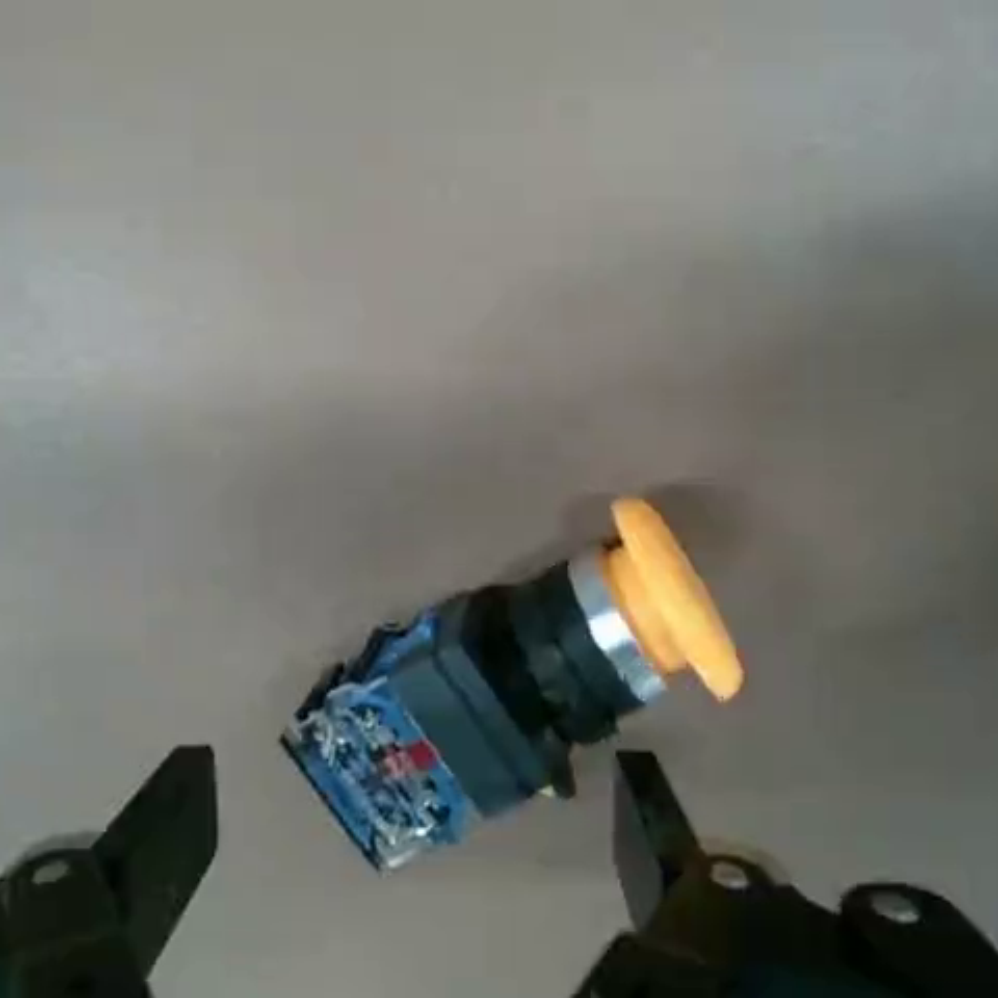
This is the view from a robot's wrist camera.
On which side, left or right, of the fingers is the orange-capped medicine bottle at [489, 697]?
right

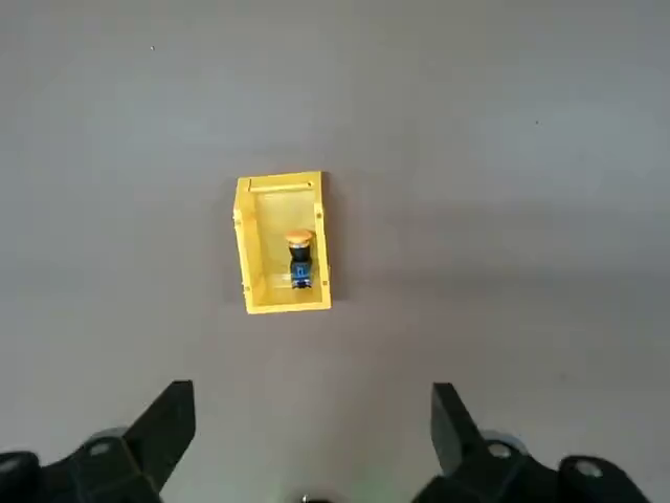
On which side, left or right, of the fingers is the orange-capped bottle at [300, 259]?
left

